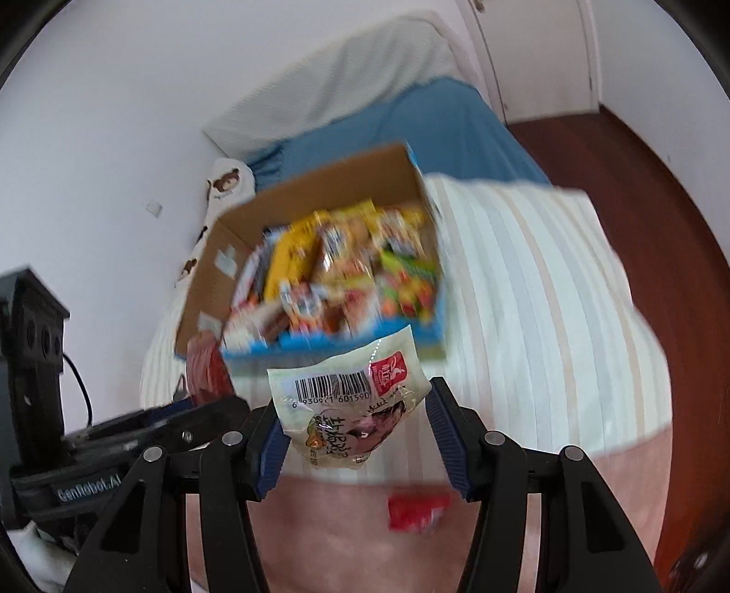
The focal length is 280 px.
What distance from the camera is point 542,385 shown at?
0.24 m

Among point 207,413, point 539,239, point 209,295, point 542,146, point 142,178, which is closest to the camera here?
point 207,413

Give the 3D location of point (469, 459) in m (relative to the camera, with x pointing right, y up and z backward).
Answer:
(0.030, -0.045, -0.066)

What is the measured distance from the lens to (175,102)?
1146 millimetres

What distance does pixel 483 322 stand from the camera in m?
0.30

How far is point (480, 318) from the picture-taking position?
0.30 meters

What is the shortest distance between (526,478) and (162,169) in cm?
169.0

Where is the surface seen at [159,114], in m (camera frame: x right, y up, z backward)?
(-1.182, 1.081, -1.059)

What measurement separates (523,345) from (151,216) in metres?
1.48

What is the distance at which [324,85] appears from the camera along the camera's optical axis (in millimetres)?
1228

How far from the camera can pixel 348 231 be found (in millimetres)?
382

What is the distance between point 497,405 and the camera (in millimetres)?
255

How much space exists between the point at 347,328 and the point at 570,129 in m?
1.95

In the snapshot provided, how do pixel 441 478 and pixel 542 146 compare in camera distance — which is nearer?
pixel 441 478

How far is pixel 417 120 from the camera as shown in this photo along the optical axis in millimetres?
1040

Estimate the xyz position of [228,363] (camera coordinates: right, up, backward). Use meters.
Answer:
(-0.161, -0.078, -0.302)

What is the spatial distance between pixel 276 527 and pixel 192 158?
1776 millimetres

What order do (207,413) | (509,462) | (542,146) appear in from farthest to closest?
(542,146), (207,413), (509,462)

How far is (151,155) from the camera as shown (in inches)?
40.54

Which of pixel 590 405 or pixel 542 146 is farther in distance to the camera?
pixel 542 146

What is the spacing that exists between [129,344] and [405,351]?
1207 millimetres

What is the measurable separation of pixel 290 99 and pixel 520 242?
155.4cm
